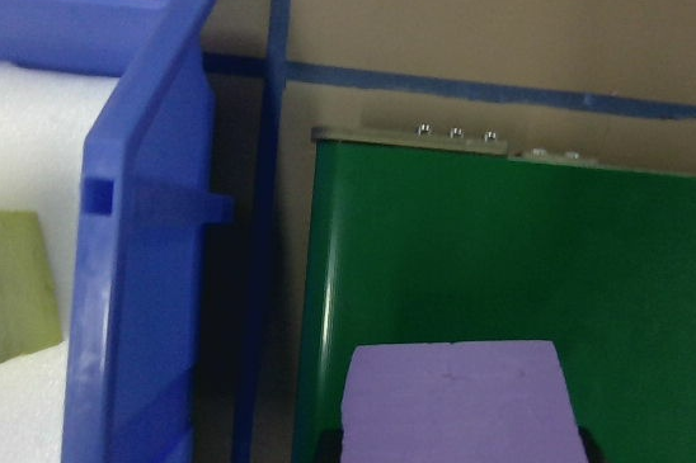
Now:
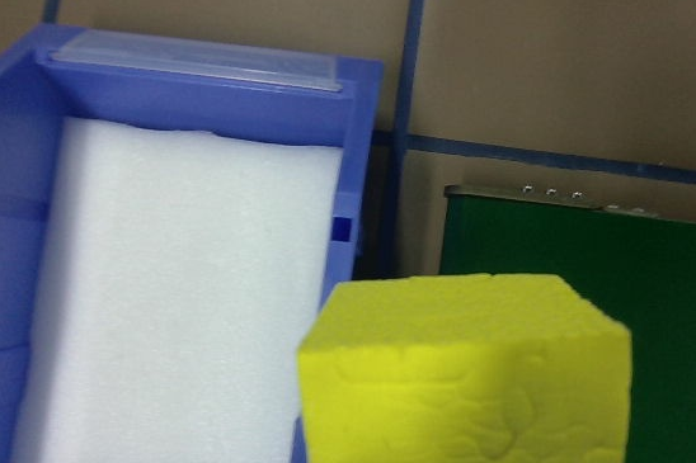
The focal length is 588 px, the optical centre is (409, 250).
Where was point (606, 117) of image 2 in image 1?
[544, 34]
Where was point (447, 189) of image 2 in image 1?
[315, 132]
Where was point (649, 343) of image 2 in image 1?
[583, 329]
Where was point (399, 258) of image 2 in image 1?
[281, 225]
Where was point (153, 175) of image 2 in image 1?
out of view
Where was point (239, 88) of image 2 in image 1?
out of view
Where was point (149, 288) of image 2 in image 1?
out of view
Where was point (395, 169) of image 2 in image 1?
[272, 107]
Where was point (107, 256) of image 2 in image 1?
out of view
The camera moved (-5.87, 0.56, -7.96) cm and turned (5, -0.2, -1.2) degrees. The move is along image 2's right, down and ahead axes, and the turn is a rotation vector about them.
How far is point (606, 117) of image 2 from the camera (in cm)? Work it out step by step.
Match in image 1: (544, 34)
Lens distortion: small
Corrected for the turn = (544, 34) rotated by (-5, 0.2, 1.2) degrees = (546, 93)
Parallax in x = 546 - 606 = -60 px
Pixels from centre = 546 - 409 = 137 px
Depth = (focal length * move right - pixels from centre * move ahead) / parallax = (588 * (-5.87) - 137 * (-7.96)) / (-60) = (-3451.56 - (-1090.52)) / (-60) = -2361.04 / (-60) = 39.4 cm
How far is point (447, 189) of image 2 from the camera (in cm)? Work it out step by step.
Match in image 1: (315, 132)
Lens distortion: small
Corrected for the turn = (315, 132) rotated by (-5, 0.2, 1.2) degrees = (320, 183)
Parallax in x = 320 - 447 = -127 px
Pixels from centre = 320 - 409 = -89 px
Depth = (focal length * move right - pixels from centre * move ahead) / parallax = (588 * (-5.87) - (-89) * (-7.96)) / (-127) = (-3451.56 - 708.44) / (-127) = -4160 / (-127) = 32.8 cm
